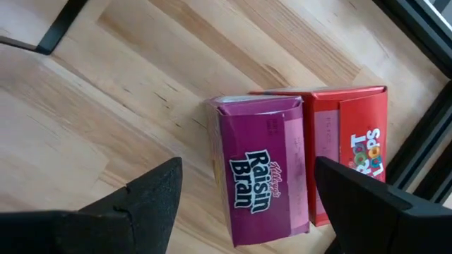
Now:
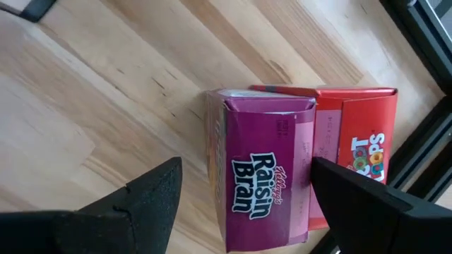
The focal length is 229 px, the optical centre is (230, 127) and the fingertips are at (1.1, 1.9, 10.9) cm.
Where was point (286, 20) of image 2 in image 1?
[276, 25]
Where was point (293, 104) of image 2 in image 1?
[281, 104]
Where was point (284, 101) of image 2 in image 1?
[273, 102]
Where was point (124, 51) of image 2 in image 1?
[128, 71]
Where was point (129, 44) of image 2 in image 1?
[132, 64]
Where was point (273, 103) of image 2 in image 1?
[262, 104]
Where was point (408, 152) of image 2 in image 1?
[416, 141]
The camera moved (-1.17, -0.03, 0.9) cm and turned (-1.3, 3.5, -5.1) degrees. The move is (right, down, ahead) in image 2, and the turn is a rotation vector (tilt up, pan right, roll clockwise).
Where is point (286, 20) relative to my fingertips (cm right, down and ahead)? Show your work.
In image 1: (276, 25)
Lens distortion: small
Corrected for the turn = (276, 25) rotated by (1.3, -3.5, 5.1) degrees = (271, 24)
Parallax in x = 271 - 286 = -15 px
Pixels from centre = 271 - 230 = 41 px
Depth = (focal length * move right - pixels from centre * move ahead) / parallax = (229 * (-1.17) - 41 * 0.9) / (-15) = (-267.93 - 36.9) / (-15) = -304.83 / (-15) = 20.3 cm
Right of the camera = (x - centre x) * depth / focal length = (286 - 230) * 20.3 / 229 = 5.0 cm
Down from the camera = (y - centre y) * depth / focal length = (20 - 127) * 20.3 / 229 = -9.5 cm
Offset = (right, down, depth) - fingertips = (5.0, -9.5, 20.3) - (1.1, 1.9, 10.9) = (3.9, -11.4, 9.4) cm
Between the fingers? no
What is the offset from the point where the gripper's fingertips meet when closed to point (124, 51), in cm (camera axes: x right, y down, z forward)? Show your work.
In image 1: (128, 71)
Lens distortion: small
Corrected for the turn = (128, 71) rotated by (1.3, -3.5, 5.1) degrees = (116, 54)
Parallax in x = 116 - 124 = -8 px, too small to triangulate
Depth: about 18.9 cm
Right of the camera = (x - centre x) * depth / focal length = (124 - 230) * 18.9 / 229 = -8.7 cm
Down from the camera = (y - centre y) * depth / focal length = (51 - 127) * 18.9 / 229 = -6.3 cm
Offset = (right, down, depth) - fingertips = (-8.7, -6.3, 18.9) - (1.1, 1.9, 10.9) = (-9.8, -8.2, 8.0) cm
Between the fingers? no
